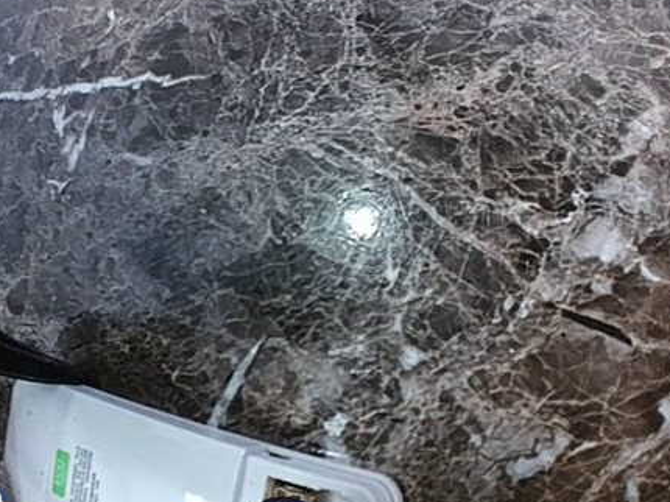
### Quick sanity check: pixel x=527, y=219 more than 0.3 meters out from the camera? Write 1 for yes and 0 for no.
0

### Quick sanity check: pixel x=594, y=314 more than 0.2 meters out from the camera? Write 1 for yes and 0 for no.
0

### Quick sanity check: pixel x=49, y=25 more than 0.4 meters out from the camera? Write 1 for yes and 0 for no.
0

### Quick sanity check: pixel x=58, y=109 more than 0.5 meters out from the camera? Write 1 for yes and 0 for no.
0

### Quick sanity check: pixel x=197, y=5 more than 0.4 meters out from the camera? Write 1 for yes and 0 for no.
0

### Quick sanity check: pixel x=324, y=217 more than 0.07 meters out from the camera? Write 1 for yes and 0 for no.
1

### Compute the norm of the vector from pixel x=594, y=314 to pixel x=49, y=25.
0.29 meters

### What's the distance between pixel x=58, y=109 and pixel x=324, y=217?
0.16 meters

